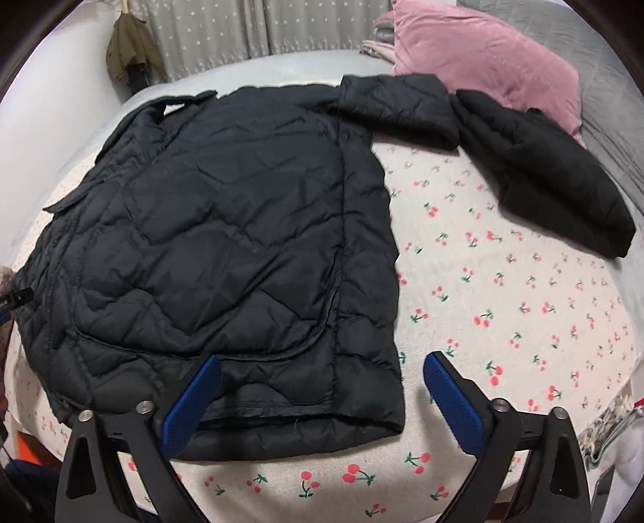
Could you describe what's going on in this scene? A dark quilted garment is spread out on a bed, with one sleeve stretched to the side. The bedding has a small printed pattern, and a pillow rests near the top. Two gripper jaws with blue pads reach in from the bottom of the view.
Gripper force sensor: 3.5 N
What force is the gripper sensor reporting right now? 3.5 N
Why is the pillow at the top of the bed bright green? It isn't green; it's pink.
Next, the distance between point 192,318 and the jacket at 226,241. approx. 4.9 cm
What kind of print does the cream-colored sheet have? Small red cherries with green stems
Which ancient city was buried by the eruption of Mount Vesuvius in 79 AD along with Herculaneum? Pompeii
